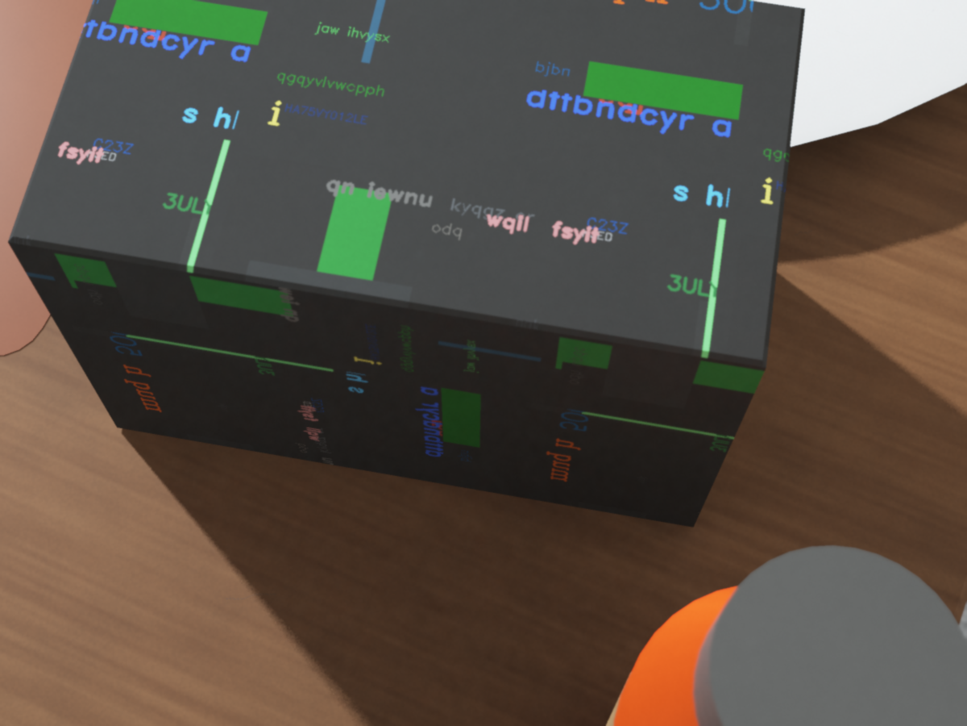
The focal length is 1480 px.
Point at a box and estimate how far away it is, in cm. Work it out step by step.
Pixel: (426, 233)
Edge pixels: (27, 187), (776, 269)
Apparent size = sqrt((776 - 27)**2 + (269 - 187)**2) = 753 px
Physical size ~ 12.3 cm
Distance = focal length * physical size / apparent size = 1480 * 12.3 / 753 = 24.2 cm
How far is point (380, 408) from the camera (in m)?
0.276
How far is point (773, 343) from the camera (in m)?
0.324
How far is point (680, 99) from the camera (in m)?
0.250
